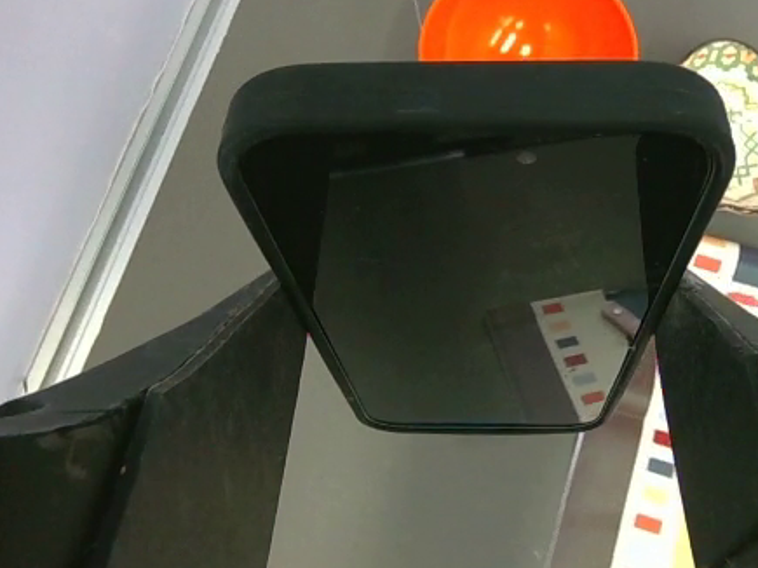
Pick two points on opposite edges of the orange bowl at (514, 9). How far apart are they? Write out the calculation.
True span ≈ 10.1 cm
Opposite edges: (431, 7), (624, 7)
Span in pixels = 624 − 431 = 193 px
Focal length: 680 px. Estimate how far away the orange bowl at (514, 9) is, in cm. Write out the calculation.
Distance from the camera = focal length × true span ÷ span in pixels = 680 × 10.1 ÷ 193 = 35.6 cm
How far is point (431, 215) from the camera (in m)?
0.102
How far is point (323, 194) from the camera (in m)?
0.096
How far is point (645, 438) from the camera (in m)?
0.351
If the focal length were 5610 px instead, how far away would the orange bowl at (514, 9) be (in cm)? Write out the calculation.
Distance from the camera = focal length × true span ÷ span in pixels = 5610 × 10.1 ÷ 193 = 293.6 cm
